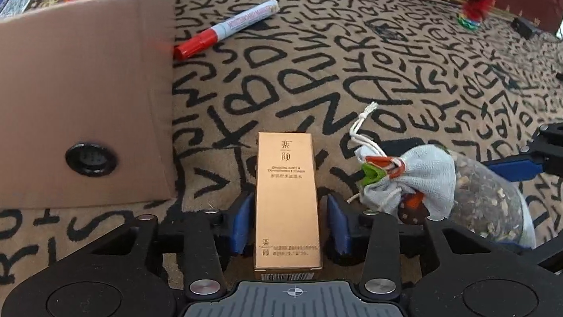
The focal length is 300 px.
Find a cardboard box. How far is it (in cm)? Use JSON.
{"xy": [64, 105], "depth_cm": 9.0}
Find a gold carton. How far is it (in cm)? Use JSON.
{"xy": [287, 200], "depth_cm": 13.9}
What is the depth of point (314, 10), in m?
0.358
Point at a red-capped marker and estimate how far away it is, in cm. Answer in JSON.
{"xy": [226, 27], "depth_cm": 26.6}
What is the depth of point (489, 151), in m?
0.233
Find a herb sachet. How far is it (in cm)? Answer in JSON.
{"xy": [460, 193], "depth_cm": 13.8}
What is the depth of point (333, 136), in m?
0.210
